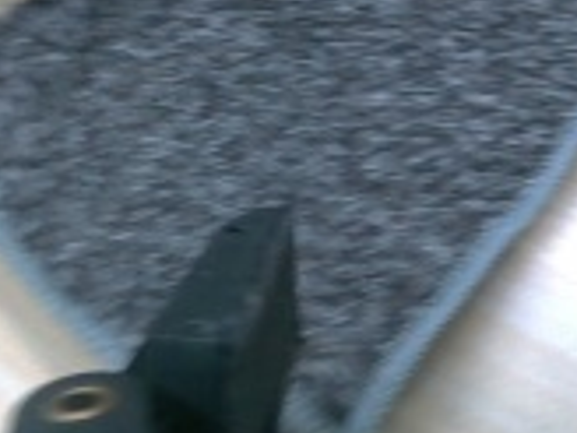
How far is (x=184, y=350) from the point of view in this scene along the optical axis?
0.07 m

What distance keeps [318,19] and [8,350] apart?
0.11m

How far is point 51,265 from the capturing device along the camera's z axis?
183mm

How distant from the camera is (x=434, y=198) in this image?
6.68 inches

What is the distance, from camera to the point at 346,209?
174mm

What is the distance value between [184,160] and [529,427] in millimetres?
104

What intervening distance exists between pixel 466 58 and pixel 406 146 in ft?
0.10

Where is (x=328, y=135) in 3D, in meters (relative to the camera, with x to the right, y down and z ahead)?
(0.010, -0.020, 0.187)

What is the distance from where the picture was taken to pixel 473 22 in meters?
0.20

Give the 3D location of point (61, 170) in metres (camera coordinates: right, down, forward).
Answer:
(-0.055, -0.011, 0.199)

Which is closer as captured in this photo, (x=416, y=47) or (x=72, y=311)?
(x=72, y=311)

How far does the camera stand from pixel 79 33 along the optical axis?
0.735 feet

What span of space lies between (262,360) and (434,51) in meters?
0.13

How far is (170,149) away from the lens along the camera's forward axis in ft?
0.64

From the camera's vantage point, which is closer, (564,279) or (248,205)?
(564,279)

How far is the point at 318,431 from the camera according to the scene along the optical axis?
5.69 inches

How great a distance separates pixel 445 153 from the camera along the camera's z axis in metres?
0.18

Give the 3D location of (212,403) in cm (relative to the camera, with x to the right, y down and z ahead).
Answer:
(-0.7, 1.7, 7.1)

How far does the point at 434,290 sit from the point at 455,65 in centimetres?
6.5

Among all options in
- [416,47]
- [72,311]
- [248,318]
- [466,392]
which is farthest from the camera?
[416,47]

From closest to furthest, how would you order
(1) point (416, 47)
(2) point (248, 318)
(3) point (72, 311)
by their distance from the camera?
1. (2) point (248, 318)
2. (3) point (72, 311)
3. (1) point (416, 47)

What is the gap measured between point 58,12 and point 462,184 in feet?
0.43

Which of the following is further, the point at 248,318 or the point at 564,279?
the point at 564,279
